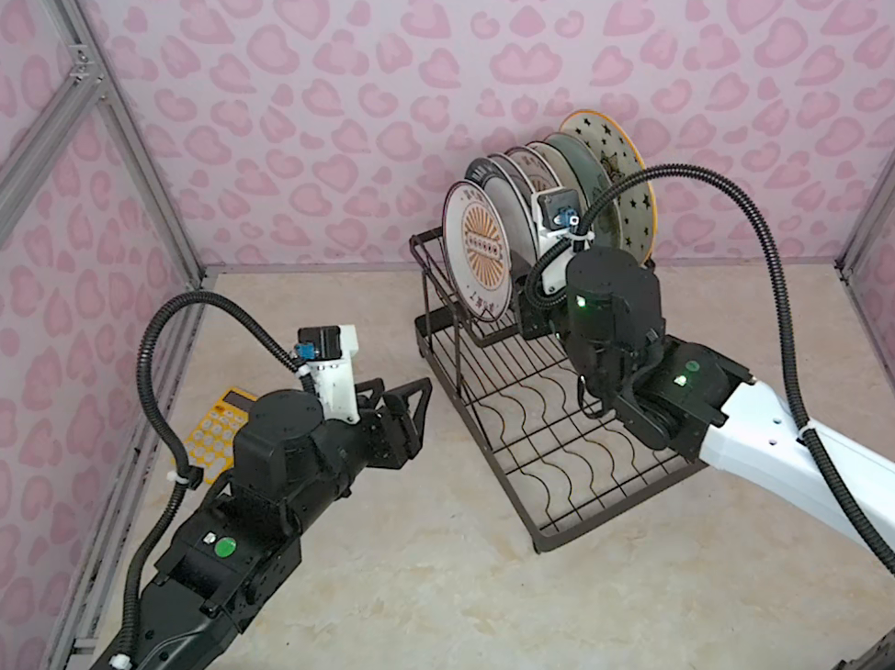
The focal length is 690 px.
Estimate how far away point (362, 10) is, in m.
0.927
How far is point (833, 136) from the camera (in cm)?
107.2
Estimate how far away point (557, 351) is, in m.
1.077
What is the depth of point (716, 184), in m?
0.529
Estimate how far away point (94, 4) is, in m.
0.904
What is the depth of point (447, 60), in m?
0.979
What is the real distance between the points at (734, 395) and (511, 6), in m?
0.649
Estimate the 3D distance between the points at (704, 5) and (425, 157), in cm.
45.5
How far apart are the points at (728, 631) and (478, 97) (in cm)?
79.7
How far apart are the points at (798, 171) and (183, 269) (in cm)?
107.0
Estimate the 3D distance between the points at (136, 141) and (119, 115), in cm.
4.9
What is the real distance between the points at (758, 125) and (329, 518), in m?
0.859
